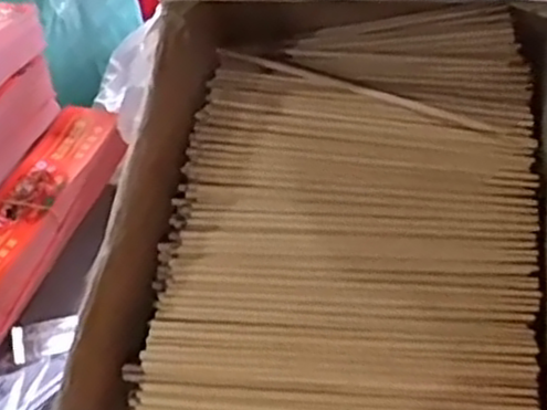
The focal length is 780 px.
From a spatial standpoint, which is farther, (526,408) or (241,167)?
(241,167)

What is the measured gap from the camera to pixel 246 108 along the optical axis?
77.3 centimetres

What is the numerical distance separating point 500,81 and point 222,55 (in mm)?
278

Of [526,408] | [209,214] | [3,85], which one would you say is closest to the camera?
[526,408]

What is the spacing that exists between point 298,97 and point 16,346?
1.205 feet

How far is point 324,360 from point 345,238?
11.1 centimetres

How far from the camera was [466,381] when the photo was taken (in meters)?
0.629

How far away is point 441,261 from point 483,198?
7.3 cm

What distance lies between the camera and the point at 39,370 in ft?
2.337

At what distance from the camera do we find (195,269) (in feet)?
2.225

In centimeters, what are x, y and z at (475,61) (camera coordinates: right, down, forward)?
(18.8, -13.6, 76.1)

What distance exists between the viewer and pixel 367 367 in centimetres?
63.7

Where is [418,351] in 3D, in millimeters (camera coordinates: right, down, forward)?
(111, 114, 640)

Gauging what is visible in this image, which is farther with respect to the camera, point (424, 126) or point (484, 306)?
point (424, 126)

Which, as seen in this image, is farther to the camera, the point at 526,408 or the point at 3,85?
the point at 3,85

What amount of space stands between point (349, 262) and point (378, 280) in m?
0.028

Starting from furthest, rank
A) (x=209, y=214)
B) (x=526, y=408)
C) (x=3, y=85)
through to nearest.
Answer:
(x=3, y=85) → (x=209, y=214) → (x=526, y=408)

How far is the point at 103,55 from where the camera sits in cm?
116.9

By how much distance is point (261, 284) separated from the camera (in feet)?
2.197

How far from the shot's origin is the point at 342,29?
0.819 m

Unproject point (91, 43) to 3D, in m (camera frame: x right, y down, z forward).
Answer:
(-0.271, -0.241, 1.134)

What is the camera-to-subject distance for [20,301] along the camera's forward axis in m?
0.750
